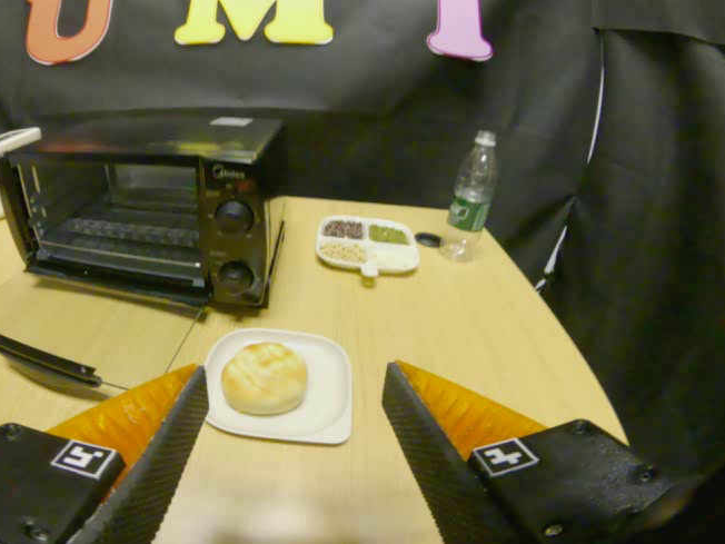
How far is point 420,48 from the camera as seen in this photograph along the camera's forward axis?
24.07 inches

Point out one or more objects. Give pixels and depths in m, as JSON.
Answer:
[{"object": "round bun", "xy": [265, 377], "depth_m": 0.275}, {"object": "plastic bottle", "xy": [472, 183], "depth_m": 0.498}, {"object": "white plate", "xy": [335, 411], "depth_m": 0.303}, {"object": "wooden table", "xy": [466, 344], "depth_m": 0.410}, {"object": "black electric oven", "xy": [149, 205], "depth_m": 0.494}]

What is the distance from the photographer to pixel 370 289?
1.583ft

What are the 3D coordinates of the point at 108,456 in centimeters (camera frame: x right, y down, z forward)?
(-6.2, 6.0, 6.3)

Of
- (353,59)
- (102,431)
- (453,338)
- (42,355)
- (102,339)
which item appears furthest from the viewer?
(353,59)

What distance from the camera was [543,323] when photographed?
0.452 meters

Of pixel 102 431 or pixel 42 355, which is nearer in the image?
pixel 102 431

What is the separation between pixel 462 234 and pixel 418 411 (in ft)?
1.528

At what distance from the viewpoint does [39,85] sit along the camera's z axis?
43.9cm

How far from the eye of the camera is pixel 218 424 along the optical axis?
26.0 centimetres

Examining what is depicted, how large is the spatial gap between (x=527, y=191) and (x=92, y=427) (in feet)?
3.173

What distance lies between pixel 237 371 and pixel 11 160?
1.231 feet

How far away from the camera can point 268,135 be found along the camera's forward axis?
36.6 centimetres

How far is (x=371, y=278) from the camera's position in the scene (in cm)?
49.0

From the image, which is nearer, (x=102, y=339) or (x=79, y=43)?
(x=102, y=339)

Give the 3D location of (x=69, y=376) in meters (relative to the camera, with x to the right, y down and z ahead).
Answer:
(-0.238, 0.115, 0.212)

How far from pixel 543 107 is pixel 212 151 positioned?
2.658 ft

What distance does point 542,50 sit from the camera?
0.630 metres
